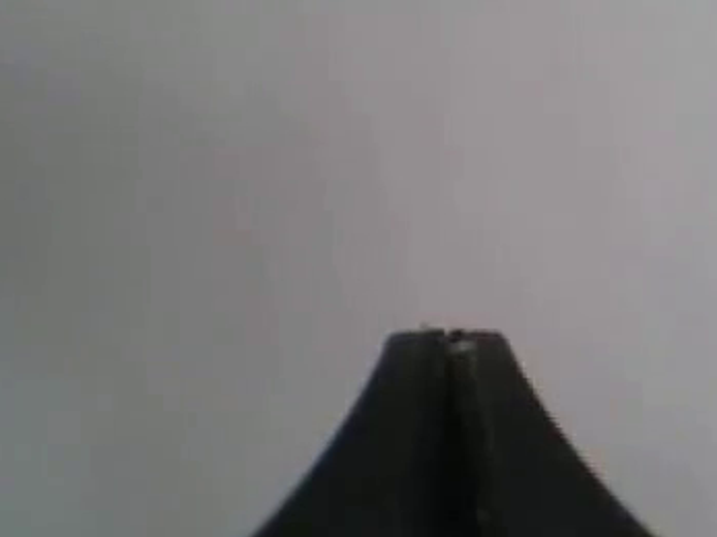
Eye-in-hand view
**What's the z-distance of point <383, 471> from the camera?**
about 9 centimeters

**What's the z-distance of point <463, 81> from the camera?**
about 38 centimeters

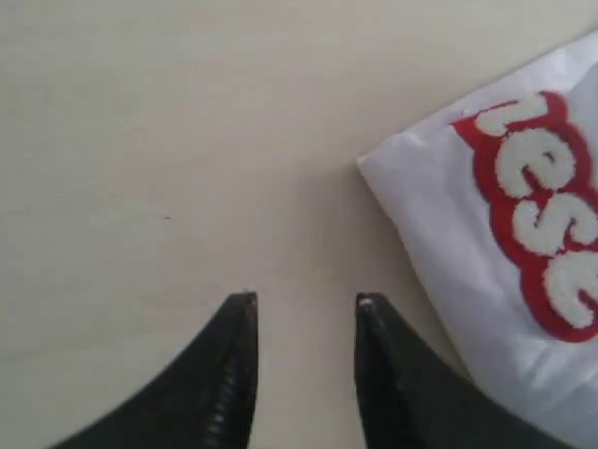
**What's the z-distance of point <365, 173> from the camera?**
about 30 centimeters

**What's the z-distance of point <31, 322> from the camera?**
about 28 centimeters

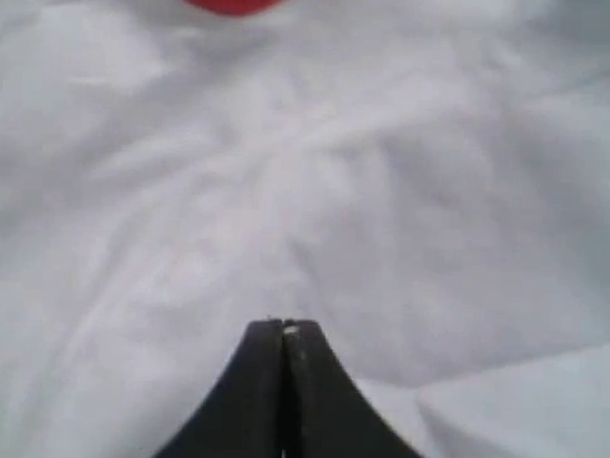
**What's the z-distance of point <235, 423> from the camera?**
about 8 centimeters

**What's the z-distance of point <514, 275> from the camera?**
about 17 centimeters

